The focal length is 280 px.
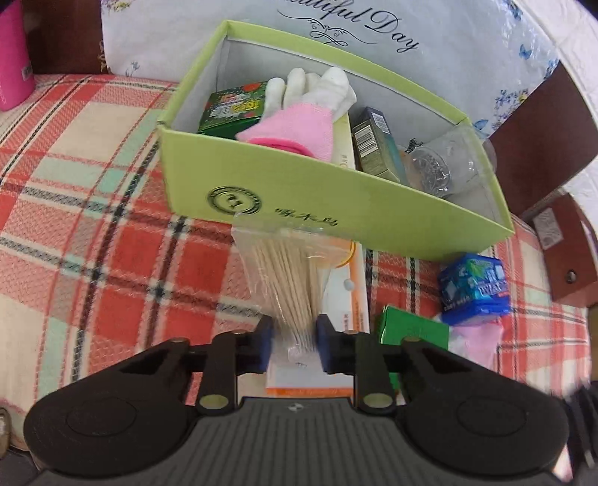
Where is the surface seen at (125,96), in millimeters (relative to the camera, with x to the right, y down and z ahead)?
(-181, -167, 220)

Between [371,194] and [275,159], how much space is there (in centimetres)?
6.2

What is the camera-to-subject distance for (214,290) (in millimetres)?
183

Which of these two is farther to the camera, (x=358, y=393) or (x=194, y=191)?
(x=194, y=191)

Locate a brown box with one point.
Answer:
[561,243]

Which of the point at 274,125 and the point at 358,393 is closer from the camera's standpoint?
the point at 358,393

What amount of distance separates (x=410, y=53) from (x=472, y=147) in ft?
0.392

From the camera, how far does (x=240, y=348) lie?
0.307ft

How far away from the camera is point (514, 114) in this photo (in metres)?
0.230

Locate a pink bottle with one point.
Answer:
(11,67)

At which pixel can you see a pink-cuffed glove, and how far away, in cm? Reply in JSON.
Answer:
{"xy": [299, 123], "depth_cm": 16.4}

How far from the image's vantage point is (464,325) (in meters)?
0.228

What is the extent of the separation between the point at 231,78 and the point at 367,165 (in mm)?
159

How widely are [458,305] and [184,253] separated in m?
0.231

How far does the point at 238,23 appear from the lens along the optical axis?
17.8 centimetres

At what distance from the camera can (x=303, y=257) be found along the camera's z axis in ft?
0.537

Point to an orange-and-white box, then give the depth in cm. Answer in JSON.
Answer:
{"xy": [344, 299], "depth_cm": 18.6}

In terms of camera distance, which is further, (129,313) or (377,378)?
(129,313)

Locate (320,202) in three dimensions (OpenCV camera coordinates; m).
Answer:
(0.016, -0.031, 0.170)

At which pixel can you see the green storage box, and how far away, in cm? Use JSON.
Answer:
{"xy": [336, 209], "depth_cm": 17.7}

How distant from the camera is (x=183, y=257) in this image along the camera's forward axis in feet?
0.603

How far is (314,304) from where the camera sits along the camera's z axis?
0.488 feet
